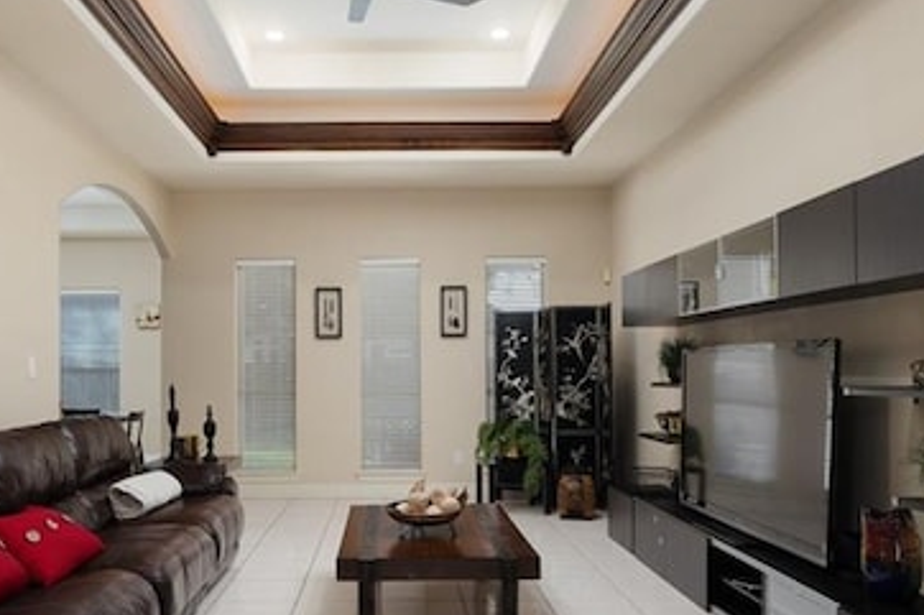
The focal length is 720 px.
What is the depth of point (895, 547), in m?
2.599
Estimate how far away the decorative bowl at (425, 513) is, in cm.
354.1
